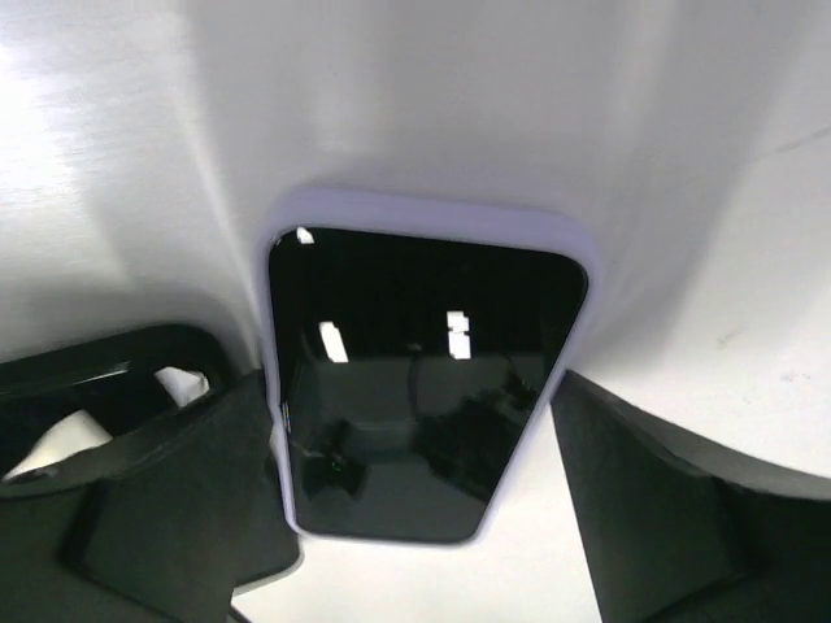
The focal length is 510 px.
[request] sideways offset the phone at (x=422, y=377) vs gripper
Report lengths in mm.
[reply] Right 3 mm.
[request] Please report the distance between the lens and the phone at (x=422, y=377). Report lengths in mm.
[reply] 127 mm.
